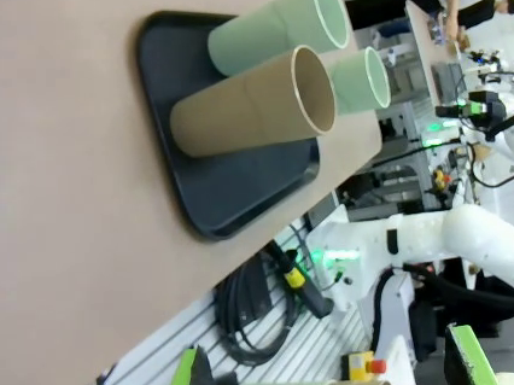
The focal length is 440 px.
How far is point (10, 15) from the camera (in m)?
0.28
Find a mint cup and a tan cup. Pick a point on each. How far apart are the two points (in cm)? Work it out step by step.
Mint cup: pixel (308, 17), depth ≈ 44.8 cm
Tan cup: pixel (280, 101), depth ≈ 37.4 cm
Gap in the image plane ≈ 11.0 cm
Depth gap = 44.8 − 37.4 = 7.4 cm
Total distance = √(gap in the image plane² + depth gap²) = √(11.0² + 7.4²) = 13.3 cm
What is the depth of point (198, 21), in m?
0.50
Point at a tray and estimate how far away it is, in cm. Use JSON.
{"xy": [225, 192], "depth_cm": 50.7}
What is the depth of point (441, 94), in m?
2.34
